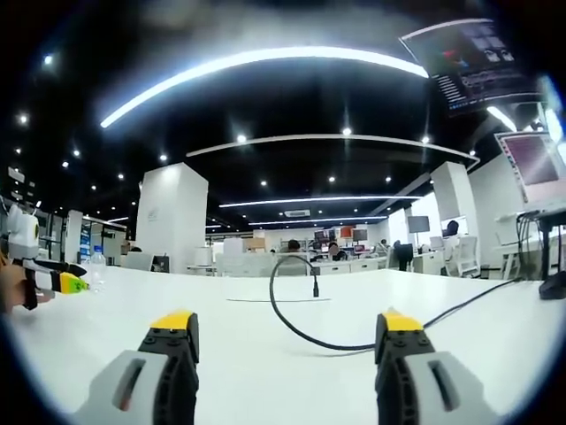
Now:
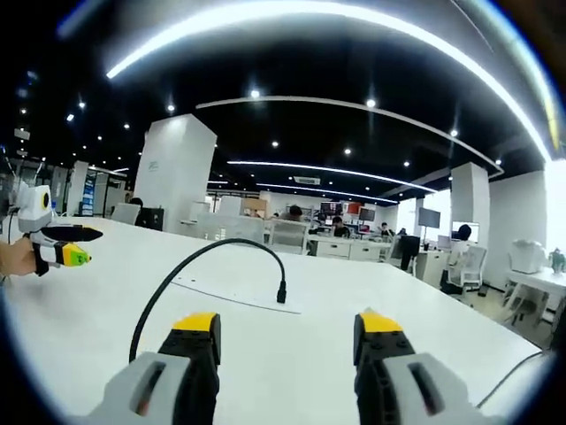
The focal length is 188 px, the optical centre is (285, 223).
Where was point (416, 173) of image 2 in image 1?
[399, 186]
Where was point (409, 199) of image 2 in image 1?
[398, 211]
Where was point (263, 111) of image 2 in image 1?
[248, 153]
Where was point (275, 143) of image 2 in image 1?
[263, 183]
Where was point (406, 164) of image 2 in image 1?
[388, 179]
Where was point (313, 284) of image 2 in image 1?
[331, 287]
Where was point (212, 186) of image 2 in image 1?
[207, 230]
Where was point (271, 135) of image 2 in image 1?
[258, 175]
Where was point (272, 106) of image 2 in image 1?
[257, 148]
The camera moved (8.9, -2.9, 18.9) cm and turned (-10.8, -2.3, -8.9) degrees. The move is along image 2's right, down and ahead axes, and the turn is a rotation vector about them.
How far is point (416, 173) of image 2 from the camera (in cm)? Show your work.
In image 1: (399, 186)
Lens distortion: too large to triangulate
Depth ≈ 422.0 cm
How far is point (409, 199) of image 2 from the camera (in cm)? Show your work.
In image 1: (398, 211)
Lens distortion: too large to triangulate
Depth ≈ 486.5 cm
